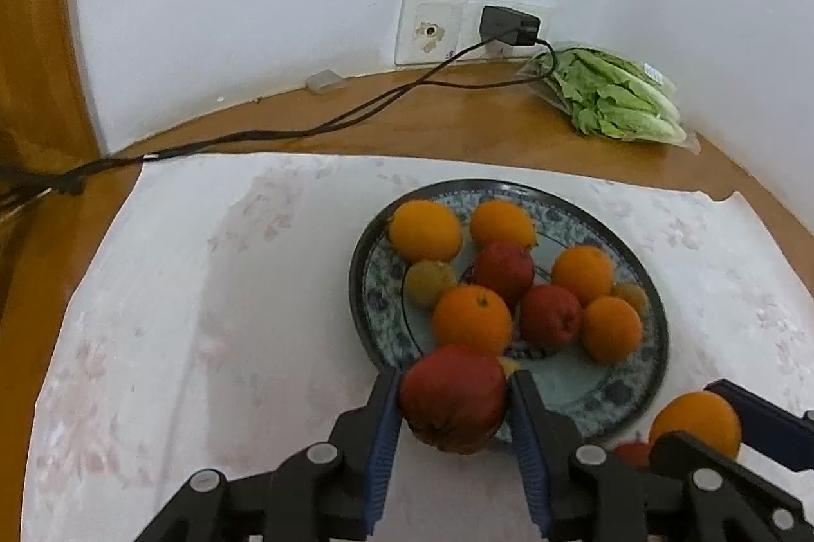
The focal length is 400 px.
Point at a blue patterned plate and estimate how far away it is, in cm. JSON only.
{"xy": [652, 373], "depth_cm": 18.1}
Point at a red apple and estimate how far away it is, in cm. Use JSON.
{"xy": [452, 397], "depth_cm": 10.2}
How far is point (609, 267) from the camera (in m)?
0.20
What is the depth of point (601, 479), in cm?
6.8
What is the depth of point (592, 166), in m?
0.35
